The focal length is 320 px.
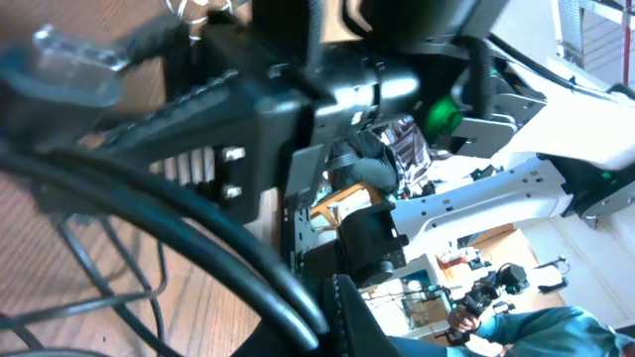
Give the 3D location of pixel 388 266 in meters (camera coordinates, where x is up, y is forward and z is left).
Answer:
(-0.101, 0.374, -0.080)

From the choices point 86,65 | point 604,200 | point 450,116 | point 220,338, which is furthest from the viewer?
point 604,200

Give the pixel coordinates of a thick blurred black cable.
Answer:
(198, 238)

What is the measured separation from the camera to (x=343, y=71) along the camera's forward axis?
0.156 metres

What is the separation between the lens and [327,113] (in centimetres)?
12.2

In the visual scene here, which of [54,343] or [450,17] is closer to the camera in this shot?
[450,17]

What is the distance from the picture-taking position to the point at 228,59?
4.92 inches

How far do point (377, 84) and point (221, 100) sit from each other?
0.296 feet

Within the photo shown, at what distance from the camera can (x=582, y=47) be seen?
10.762 feet

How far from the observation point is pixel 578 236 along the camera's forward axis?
3.701 metres

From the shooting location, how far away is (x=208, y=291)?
12.63 inches

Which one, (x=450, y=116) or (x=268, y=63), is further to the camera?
(x=450, y=116)

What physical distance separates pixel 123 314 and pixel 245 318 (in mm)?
137

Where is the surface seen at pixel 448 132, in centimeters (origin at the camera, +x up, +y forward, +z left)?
(2.7, 18.8, -7.5)

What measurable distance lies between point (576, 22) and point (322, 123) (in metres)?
4.393

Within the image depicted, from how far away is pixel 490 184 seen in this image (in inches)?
14.72

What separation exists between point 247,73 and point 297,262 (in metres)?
0.353

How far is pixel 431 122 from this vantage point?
0.647 feet
